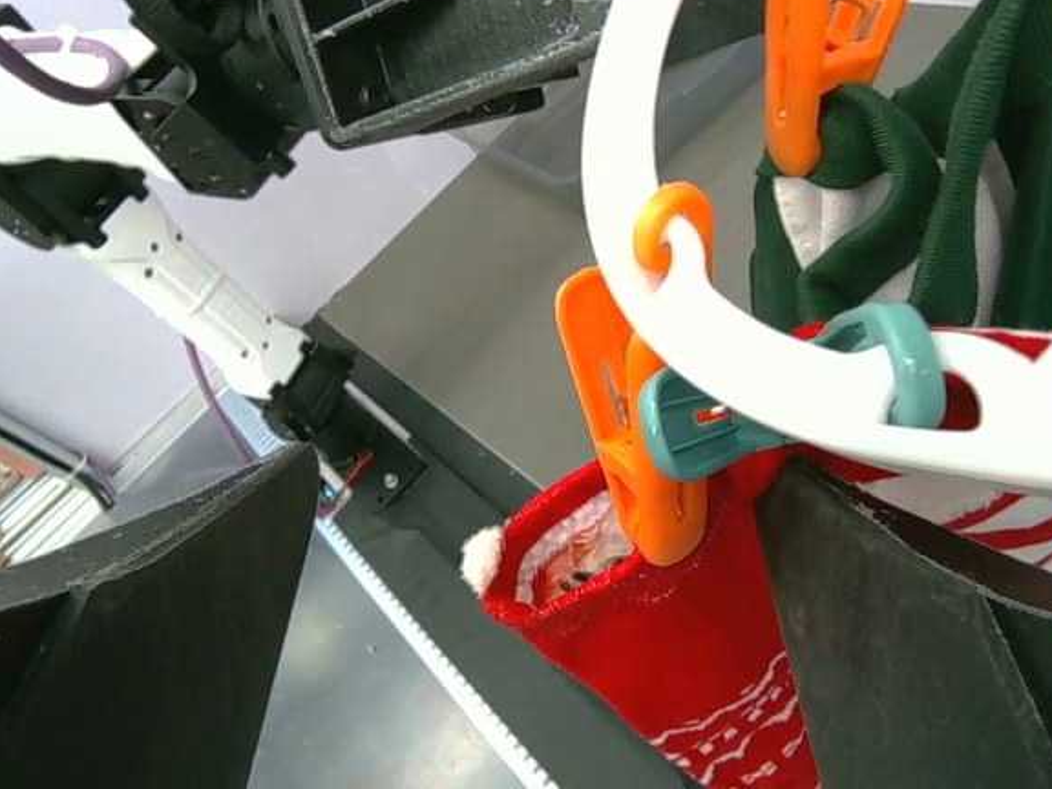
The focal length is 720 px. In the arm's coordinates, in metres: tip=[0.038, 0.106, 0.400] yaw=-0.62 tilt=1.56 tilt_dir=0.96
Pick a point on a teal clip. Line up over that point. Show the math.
Teal clip: pixel (687, 442)
Spot straight below the gripper: (791, 768)
Offset right in the picture ≈ 0.036 m, after correcting for the viewing angle (in raw pixels, the point is left of the landing spot)
Offset up in the picture ≈ -0.019 m, after correcting for the viewing angle (in raw pixels, the point is above the landing spot)
Picture right, in the arm's axes = (cos(yaw), sin(yaw)) = (cos(-0.62), sin(-0.62)) = (0.814, -0.581)
Picture up, in the arm's axes = (-sin(yaw), cos(yaw)) = (0.581, 0.814)
Move = offset right × picture right + offset up × picture up = 0.036 × (0.814, -0.581) + (-0.019) × (0.581, 0.814) = (0.018, -0.036) m
Goal = tip + move = (0.038, 0.106) + (0.018, -0.036) = (0.056, 0.070) m
Length of the move = √(0.018² + (-0.036)²) = 0.040 m
Already lined up (within 0.02 m)? 0.040 ≥ 0.02, so no
